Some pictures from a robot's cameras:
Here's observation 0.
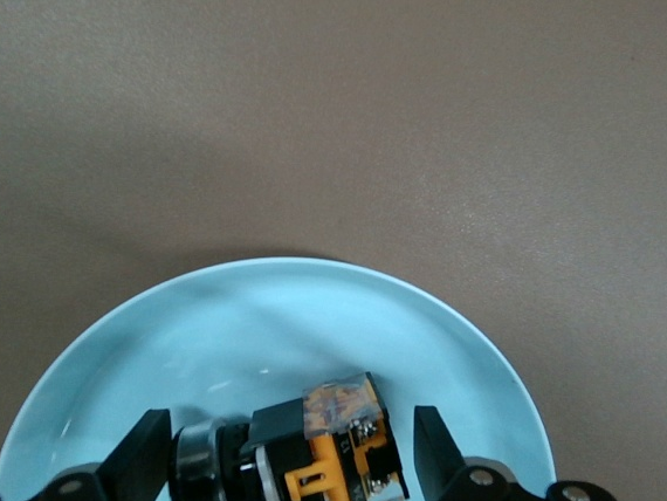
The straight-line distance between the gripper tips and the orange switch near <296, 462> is 4 centimeters.
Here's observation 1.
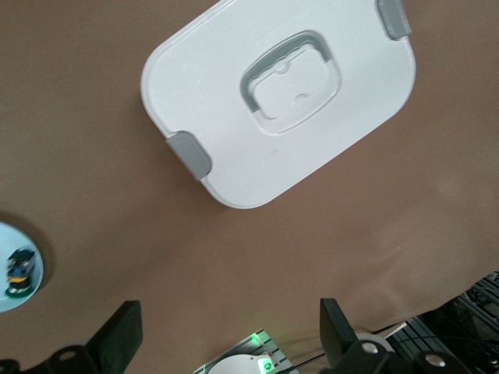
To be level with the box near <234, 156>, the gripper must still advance 24 centimeters.
